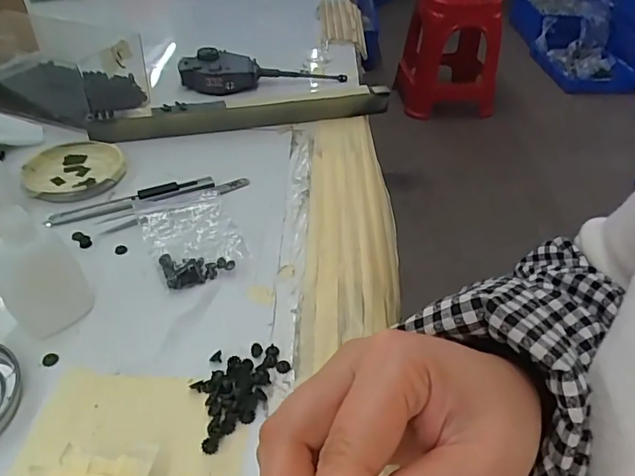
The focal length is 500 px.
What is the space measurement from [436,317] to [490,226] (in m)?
1.580

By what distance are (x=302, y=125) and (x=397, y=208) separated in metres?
1.277

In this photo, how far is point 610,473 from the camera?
190 mm

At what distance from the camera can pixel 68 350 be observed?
0.293 meters

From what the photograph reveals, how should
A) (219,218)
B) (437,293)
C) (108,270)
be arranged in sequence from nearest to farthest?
1. (108,270)
2. (219,218)
3. (437,293)

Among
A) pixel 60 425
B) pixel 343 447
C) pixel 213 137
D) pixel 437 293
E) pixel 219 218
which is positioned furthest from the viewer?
pixel 437 293

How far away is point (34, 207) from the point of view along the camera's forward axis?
0.386m

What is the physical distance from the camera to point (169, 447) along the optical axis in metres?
0.252

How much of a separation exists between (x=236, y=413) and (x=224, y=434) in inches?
0.46

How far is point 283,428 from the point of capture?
0.162 m

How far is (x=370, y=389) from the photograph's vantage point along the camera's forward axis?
0.163m

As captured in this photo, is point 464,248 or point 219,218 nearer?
point 219,218

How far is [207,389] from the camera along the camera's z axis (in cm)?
27.7

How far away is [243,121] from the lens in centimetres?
49.6

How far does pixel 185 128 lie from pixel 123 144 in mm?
59

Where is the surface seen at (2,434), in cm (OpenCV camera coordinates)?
(-16.1, 10.1, 25.5)

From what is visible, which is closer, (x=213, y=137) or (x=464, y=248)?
(x=213, y=137)

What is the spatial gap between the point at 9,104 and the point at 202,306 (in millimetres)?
358

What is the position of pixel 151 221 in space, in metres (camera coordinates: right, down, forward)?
(-0.125, -0.013, 0.376)

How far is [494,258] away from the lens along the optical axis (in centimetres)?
166.9

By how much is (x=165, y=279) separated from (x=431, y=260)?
1340mm

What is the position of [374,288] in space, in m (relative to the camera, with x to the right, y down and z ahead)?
(0.038, 0.034, 0.337)

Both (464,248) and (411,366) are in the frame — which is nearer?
(411,366)
